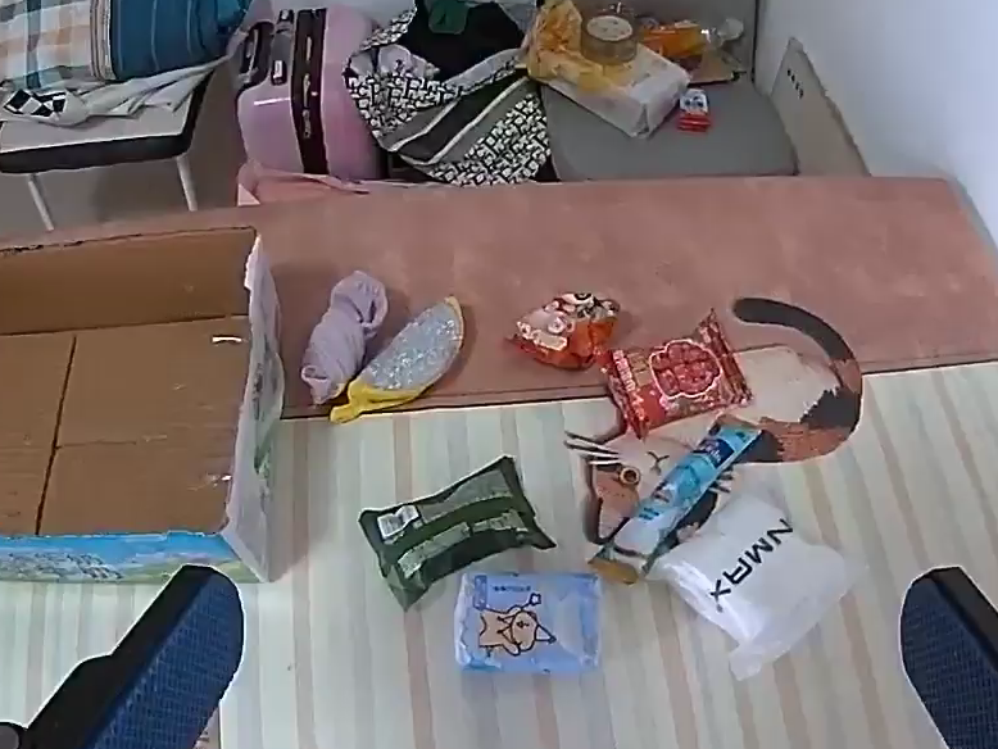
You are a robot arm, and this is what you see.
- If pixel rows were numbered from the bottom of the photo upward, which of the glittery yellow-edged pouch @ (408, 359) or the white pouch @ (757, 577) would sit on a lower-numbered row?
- the white pouch
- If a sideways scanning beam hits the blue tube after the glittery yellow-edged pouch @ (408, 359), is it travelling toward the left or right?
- right
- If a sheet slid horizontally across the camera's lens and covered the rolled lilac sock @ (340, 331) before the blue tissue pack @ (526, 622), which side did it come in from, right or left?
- left
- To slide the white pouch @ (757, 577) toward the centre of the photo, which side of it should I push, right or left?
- right
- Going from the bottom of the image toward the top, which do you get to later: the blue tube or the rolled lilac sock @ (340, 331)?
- the rolled lilac sock
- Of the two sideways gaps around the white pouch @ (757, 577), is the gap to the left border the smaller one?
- no
